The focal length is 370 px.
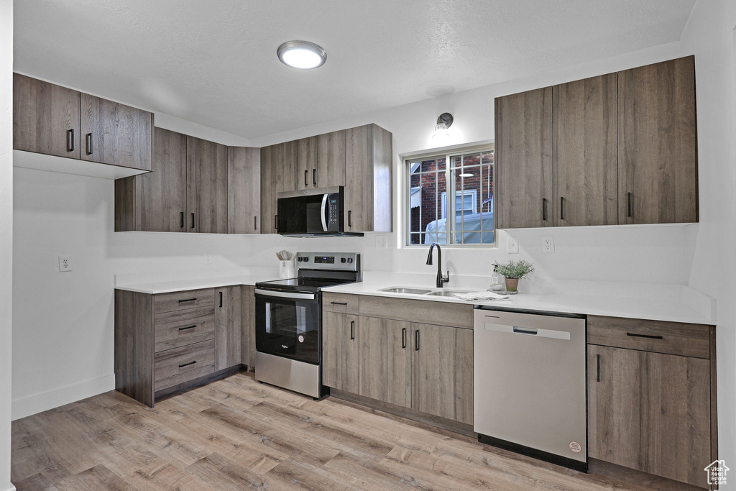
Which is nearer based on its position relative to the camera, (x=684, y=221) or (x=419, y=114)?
(x=684, y=221)

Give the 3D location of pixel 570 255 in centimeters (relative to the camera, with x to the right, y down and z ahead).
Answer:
(141, 7, 255)

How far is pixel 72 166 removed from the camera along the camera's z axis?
8.64 ft

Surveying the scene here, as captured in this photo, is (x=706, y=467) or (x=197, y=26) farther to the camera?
(x=197, y=26)

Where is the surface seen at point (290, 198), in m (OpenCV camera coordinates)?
(-0.75, -0.45, 3.53)

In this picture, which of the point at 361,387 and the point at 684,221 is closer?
the point at 684,221

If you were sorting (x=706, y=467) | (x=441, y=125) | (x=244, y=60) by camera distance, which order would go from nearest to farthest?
(x=706, y=467)
(x=244, y=60)
(x=441, y=125)

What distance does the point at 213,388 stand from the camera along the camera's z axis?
10.4 ft

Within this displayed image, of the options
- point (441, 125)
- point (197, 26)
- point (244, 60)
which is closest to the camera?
point (197, 26)

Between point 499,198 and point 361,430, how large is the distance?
182cm

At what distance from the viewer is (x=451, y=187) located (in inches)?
124

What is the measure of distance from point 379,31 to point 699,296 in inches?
87.3

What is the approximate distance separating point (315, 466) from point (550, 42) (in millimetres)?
2887

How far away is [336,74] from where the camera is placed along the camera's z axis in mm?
2654

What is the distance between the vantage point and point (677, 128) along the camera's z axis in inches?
77.9

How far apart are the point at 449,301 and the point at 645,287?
1223 millimetres

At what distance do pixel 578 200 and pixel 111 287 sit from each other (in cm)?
369

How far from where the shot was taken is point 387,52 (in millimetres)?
2344

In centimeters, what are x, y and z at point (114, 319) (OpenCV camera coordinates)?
(-221, 65, 319)

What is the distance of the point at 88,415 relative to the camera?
106 inches

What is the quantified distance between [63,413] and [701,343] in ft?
13.1

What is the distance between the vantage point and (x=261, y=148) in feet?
12.4

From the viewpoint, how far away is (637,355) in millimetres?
1828
